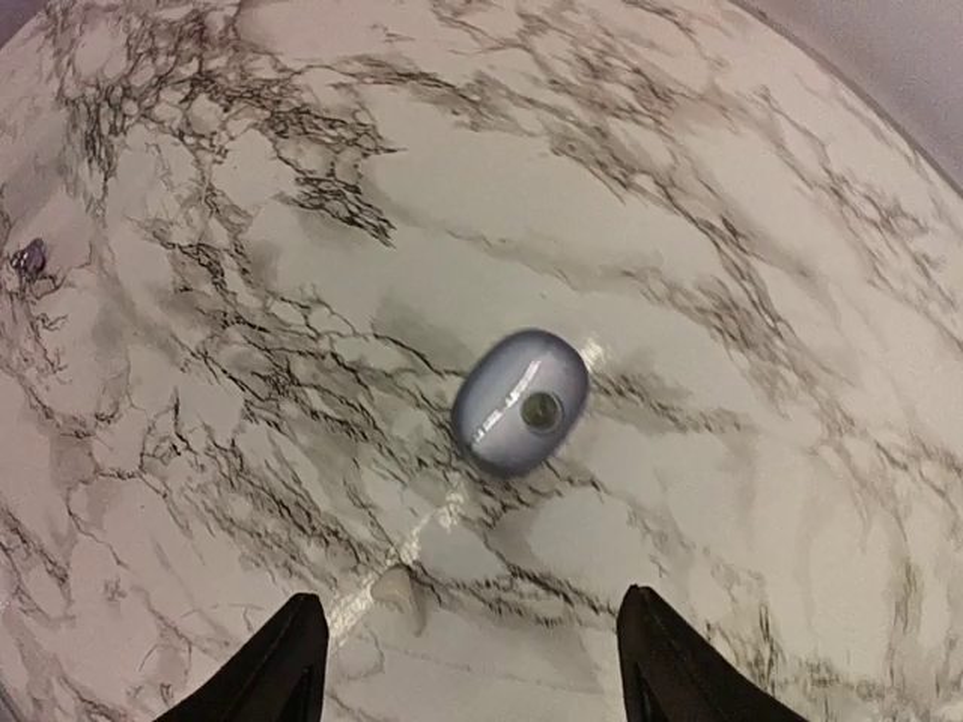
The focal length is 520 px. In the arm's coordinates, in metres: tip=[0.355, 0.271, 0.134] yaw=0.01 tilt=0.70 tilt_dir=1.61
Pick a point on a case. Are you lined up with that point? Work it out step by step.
Case: pixel (512, 399)
Where the gripper would land if it went straight down: (478, 549)
Offset right in the image ≈ 0.014 m
Offset up in the image ≈ 0.061 m
Image right, in the arm's axes = (cos(yaw), sin(yaw)) = (cos(0.01), sin(0.01)) = (1.000, 0.010)
Image up, in the arm's axes = (-sin(yaw), cos(yaw)) = (-0.010, 1.000)
Move = offset right × image right + offset up × image up = 0.014 × (1.000, 0.010) + 0.061 × (-0.010, 1.000) = (0.013, 0.061) m
New position = tip + move = (0.355, 0.271) + (0.013, 0.061) = (0.368, 0.332) m
Distance to move = √(0.013² + 0.061²) = 0.062 m
Lined up (within 0.02 m)? 0.062 ≥ 0.02, so no
